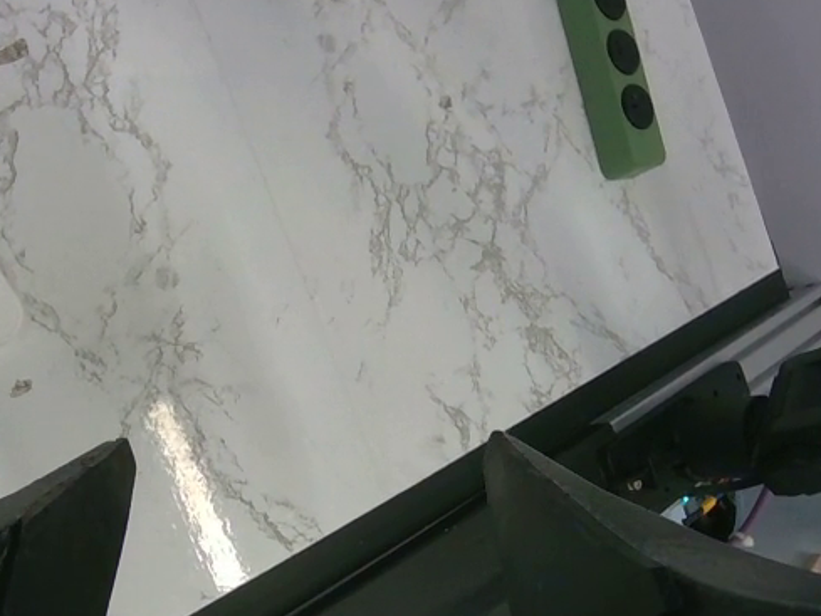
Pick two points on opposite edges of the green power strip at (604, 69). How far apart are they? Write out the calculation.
Real size ≈ 5.0 cm
Edge pixels: (578, 76), (640, 60)
Apparent size = √((640 - 578)² + (76 - 60)²) = 64 px
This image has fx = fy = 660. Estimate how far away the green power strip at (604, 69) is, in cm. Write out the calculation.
Depth = focal length · real size / apparent size = 660 · 5.0 / 64 = 51.6 cm
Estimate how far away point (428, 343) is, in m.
0.430
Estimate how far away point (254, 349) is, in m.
0.371
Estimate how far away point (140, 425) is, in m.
0.337
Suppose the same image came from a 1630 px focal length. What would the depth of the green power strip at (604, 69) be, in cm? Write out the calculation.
Depth = focal length · real size / apparent size = 1630 · 5.0 / 64 = 127.3 cm
